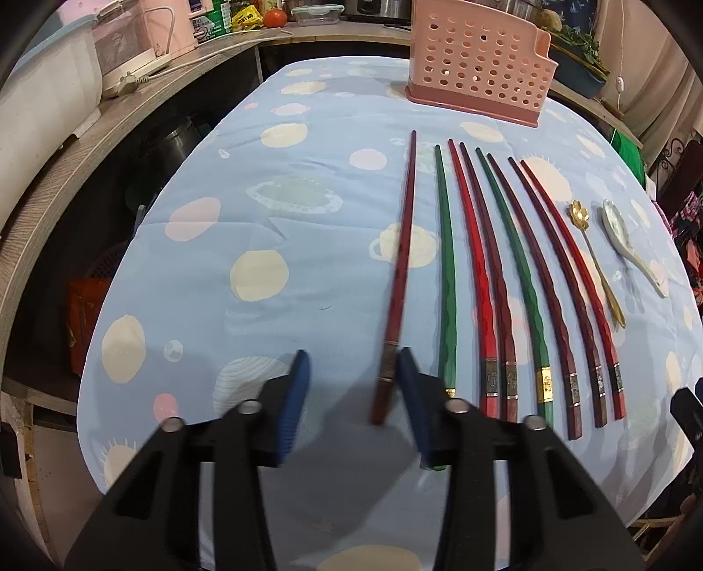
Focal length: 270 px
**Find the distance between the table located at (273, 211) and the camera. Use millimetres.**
173 millimetres

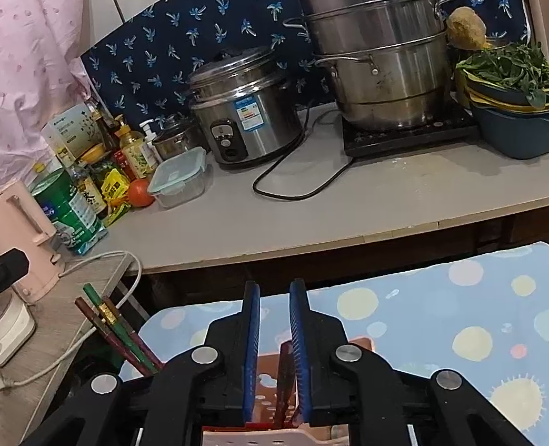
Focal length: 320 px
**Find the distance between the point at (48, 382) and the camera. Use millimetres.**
373 millimetres

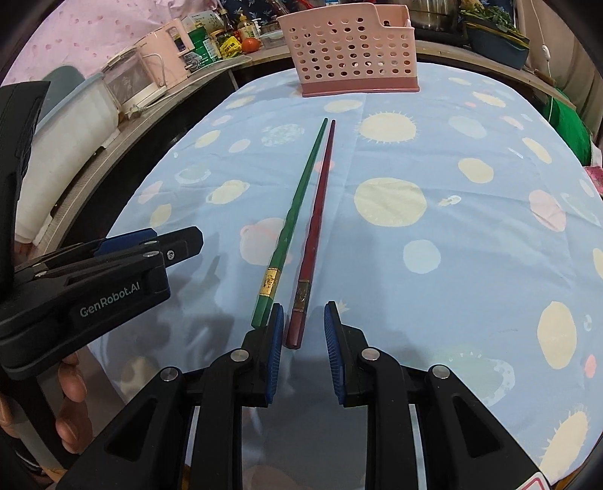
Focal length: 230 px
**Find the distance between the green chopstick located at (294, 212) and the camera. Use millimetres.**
174 millimetres

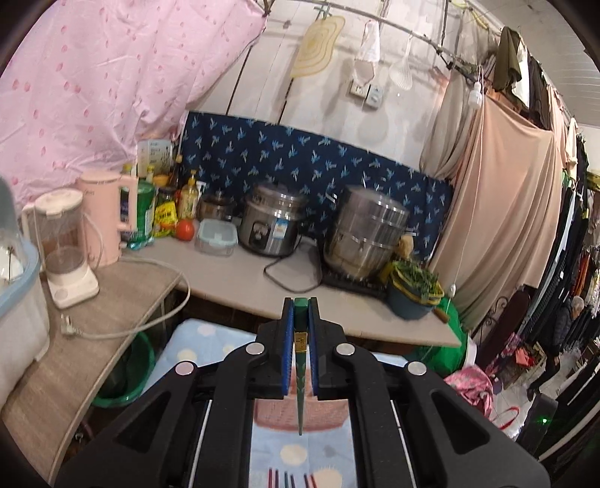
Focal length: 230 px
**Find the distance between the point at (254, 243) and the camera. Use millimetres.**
864 millimetres

